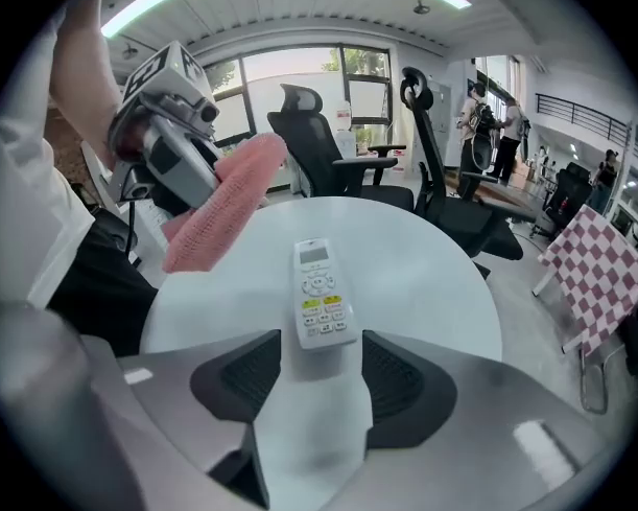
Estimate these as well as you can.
[request] Which is closer: pixel (465, 248), pixel (219, 238)?
[reply] Pixel (219, 238).
[request] Going by depth from the camera, is pixel (433, 203) the nearer one relative to pixel (310, 171)?
[reply] Yes.
[request] farther from camera: pixel (242, 260) or pixel (183, 249)?
[reply] Pixel (242, 260).
[request] What is the distance between pixel (219, 238) and pixel (272, 256), measured point to point? Roughly is fine.
[reply] ~15 centimeters.
[request] please estimate depth for pixel (272, 256)
Roughly is fine.
[reply] ~25 centimeters.
